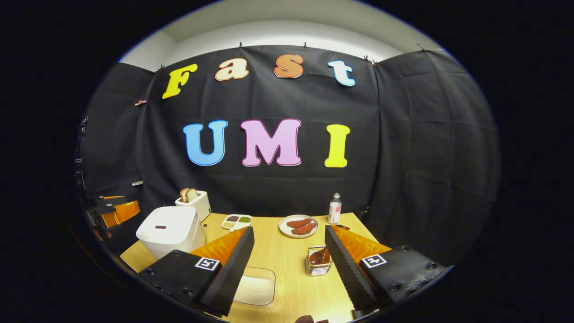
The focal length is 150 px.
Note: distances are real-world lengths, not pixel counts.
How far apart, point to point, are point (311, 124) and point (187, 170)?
Looks like 87.3 centimetres.
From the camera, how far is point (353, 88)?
I'd say 87.4 centimetres.
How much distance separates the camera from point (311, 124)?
It's about 86.2 centimetres away.
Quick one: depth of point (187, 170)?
Roughly 77.8 centimetres.
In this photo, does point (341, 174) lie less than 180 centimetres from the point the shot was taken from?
yes
